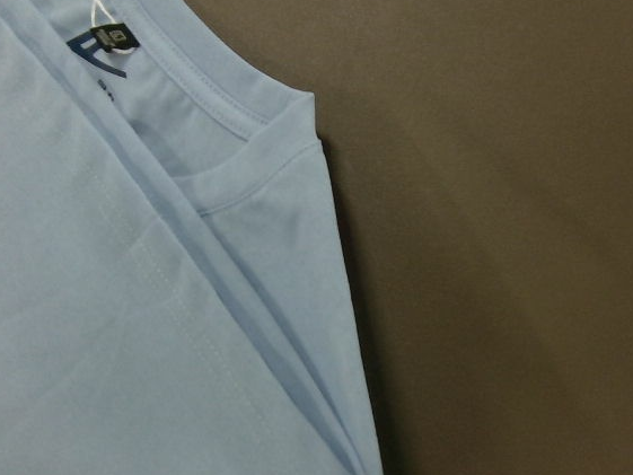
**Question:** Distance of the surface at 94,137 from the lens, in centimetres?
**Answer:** around 22.6cm

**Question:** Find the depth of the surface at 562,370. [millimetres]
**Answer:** around 175mm

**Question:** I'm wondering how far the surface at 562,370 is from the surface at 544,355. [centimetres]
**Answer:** around 0.7cm

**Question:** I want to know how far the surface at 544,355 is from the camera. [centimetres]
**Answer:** around 17.7cm

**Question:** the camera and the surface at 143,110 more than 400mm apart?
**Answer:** no

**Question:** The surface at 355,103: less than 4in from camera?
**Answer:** no

